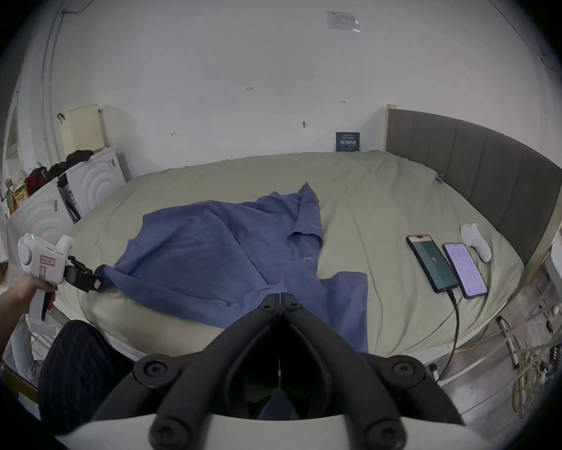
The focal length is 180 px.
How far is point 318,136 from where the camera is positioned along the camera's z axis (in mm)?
1137

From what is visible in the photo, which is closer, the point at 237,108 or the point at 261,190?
the point at 261,190

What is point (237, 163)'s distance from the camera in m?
1.009

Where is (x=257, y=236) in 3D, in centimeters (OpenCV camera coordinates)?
(-5.2, 2.7, 40.2)

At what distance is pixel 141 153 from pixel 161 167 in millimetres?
258

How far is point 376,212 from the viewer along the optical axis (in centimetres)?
46.6

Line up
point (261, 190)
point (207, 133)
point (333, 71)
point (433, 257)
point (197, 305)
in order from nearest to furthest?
point (197, 305), point (433, 257), point (261, 190), point (333, 71), point (207, 133)

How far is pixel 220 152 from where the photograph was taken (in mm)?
1208

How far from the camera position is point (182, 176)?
94.4 cm

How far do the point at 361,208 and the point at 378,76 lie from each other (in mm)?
1116

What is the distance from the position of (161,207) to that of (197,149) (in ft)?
2.516

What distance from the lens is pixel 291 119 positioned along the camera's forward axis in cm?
107.8

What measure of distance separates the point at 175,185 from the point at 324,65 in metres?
1.177

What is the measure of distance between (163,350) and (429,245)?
58.6 cm

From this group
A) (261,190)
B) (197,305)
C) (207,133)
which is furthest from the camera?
(207,133)

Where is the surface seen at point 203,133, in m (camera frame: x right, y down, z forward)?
(-0.565, -0.658, 1.126)

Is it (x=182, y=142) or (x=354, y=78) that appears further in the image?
(x=182, y=142)

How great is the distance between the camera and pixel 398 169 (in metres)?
0.682

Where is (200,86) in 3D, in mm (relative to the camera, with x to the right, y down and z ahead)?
(-563, -960, 927)

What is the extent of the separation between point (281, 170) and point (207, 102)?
0.809m

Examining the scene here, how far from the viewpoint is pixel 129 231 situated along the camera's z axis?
0.501m

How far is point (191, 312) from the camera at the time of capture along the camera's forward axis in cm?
26.4

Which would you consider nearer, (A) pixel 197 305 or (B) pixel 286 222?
(A) pixel 197 305
